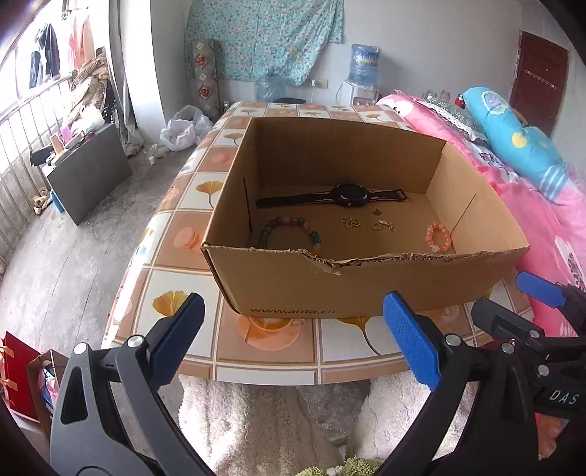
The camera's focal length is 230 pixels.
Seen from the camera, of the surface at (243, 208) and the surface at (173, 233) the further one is the surface at (173, 233).
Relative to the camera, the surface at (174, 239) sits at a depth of 26 cm.
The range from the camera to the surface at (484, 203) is 20 cm.
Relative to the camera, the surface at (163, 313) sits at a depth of 20 cm.
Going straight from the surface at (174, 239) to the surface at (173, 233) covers 1 cm.
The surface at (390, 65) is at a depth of 148 cm.
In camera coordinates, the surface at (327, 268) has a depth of 13 cm.
